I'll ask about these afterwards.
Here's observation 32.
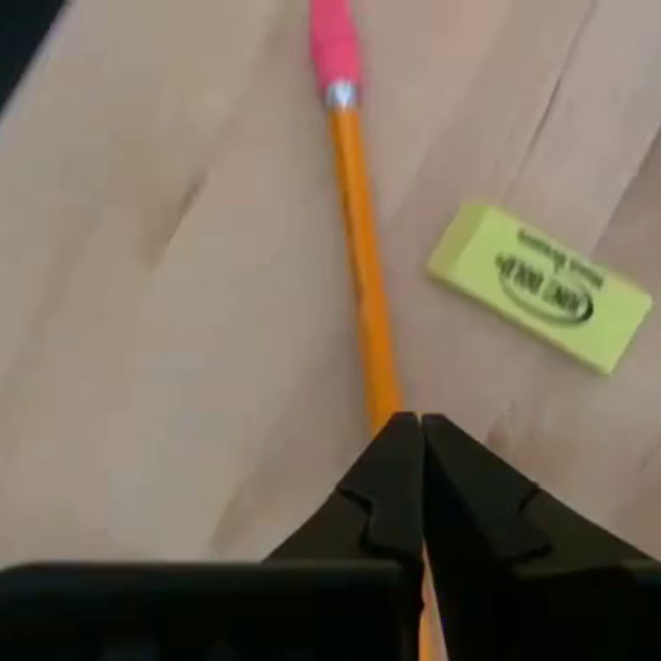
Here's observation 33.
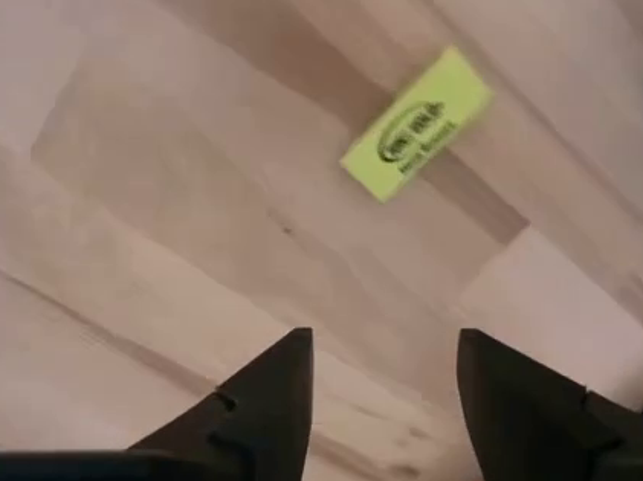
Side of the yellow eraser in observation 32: right.
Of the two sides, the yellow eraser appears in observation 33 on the right.
